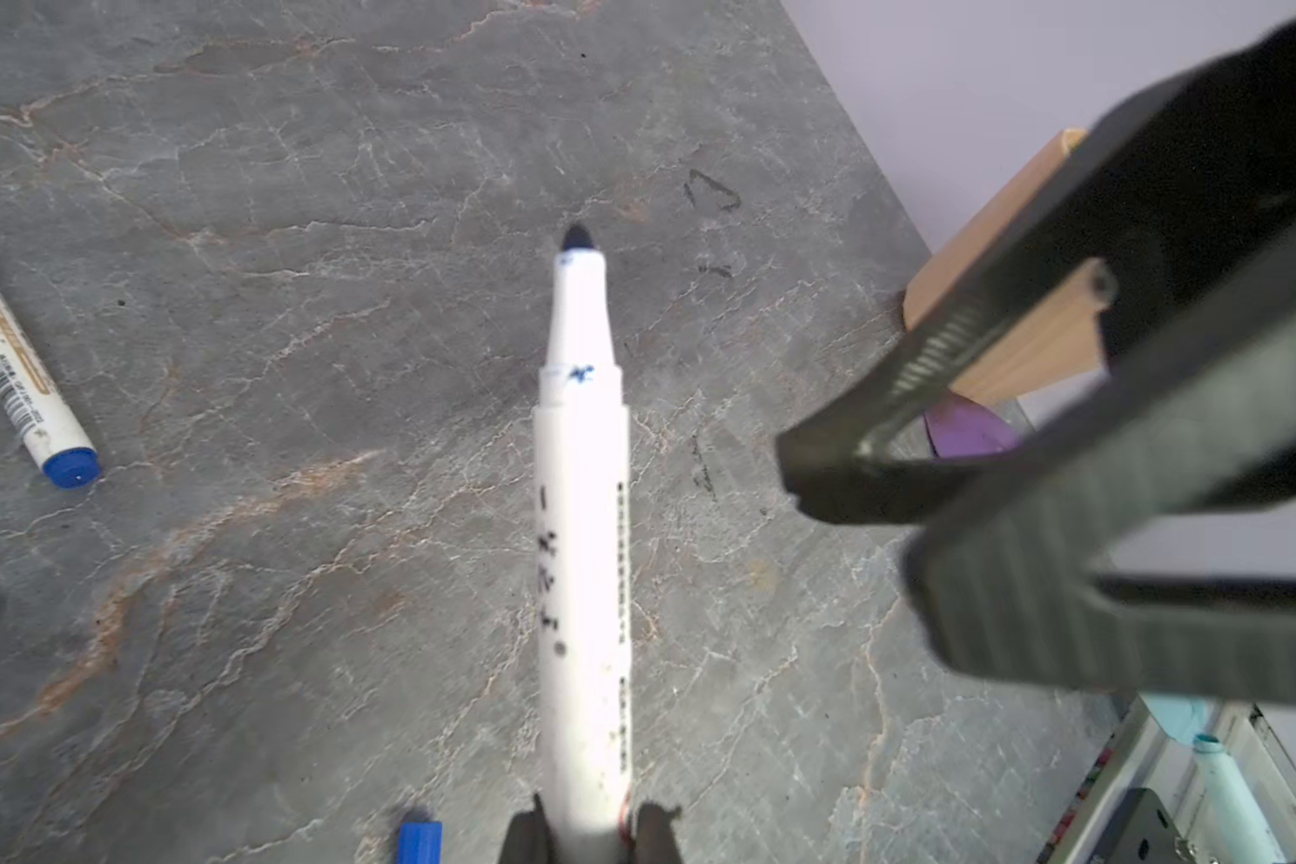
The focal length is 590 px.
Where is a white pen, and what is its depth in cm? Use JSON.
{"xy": [578, 415], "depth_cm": 7.7}
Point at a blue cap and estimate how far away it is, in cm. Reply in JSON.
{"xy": [421, 835], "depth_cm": 18.0}
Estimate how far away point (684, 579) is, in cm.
27.1
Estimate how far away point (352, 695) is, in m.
0.196
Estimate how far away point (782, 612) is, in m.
0.290
